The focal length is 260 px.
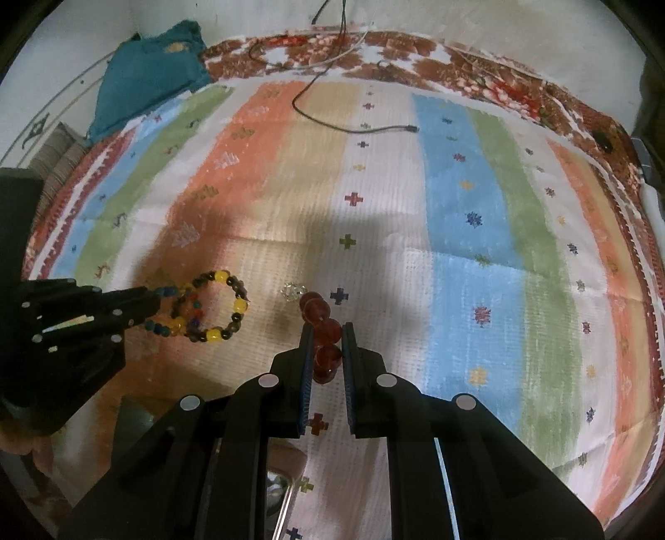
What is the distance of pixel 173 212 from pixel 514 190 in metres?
0.474

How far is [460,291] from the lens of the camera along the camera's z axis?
0.224 meters

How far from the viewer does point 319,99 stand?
39.1cm

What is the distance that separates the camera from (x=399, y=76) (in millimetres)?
454

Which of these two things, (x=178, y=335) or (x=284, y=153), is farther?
(x=284, y=153)

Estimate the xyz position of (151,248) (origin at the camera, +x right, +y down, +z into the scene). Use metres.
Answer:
(-0.221, -0.029, 0.256)

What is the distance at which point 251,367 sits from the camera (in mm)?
203

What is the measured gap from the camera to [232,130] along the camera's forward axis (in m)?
0.356

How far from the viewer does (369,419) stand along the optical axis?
0.220 feet

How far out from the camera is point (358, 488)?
15.0 cm

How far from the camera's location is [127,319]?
12.2 cm

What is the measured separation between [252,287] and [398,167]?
23.0 cm

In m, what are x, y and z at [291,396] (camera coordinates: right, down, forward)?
(-0.013, 0.040, 0.074)

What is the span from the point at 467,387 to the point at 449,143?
0.341 m

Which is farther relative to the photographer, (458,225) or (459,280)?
(458,225)

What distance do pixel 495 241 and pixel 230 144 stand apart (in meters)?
0.390

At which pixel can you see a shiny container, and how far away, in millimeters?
(278,486), 129 millimeters

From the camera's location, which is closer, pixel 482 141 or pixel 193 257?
pixel 193 257

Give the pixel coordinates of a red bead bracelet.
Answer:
(326, 332)
